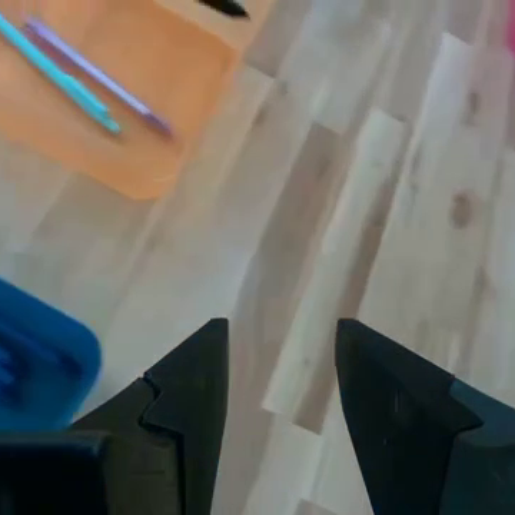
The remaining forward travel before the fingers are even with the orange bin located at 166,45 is 30.8 cm.
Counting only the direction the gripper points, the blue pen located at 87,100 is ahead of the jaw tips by 24.4 cm.
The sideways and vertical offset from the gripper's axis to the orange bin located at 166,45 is 7.6 cm left and 9.2 cm up.
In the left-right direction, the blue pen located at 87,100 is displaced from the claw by 12.3 cm left.
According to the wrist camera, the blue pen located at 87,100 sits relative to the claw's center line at 5.1 cm up.
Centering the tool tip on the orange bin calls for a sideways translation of 7.6 cm left.
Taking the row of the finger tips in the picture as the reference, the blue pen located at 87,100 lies above it.
